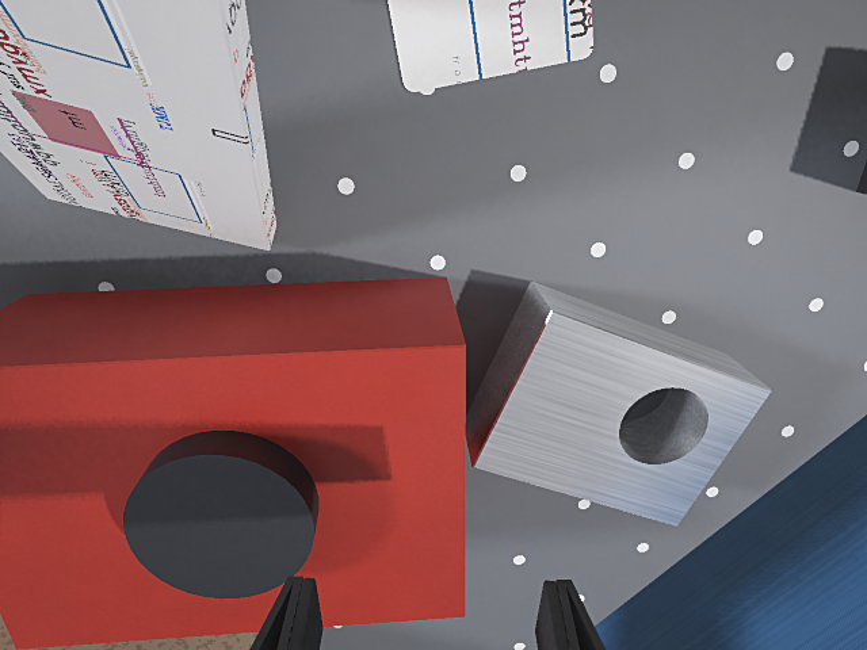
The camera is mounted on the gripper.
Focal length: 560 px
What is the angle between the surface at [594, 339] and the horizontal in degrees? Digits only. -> 0
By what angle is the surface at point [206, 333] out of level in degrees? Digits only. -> 90
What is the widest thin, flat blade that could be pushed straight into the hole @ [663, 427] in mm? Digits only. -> 29
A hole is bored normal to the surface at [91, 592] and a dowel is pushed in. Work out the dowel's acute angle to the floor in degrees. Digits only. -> 90
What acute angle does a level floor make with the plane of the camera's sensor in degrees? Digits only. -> 23
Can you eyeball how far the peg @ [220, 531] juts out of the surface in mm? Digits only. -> 10
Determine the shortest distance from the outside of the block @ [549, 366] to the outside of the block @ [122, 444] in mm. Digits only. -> 5
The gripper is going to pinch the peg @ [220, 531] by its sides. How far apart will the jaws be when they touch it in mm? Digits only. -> 45
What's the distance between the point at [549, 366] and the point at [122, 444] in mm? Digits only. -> 115
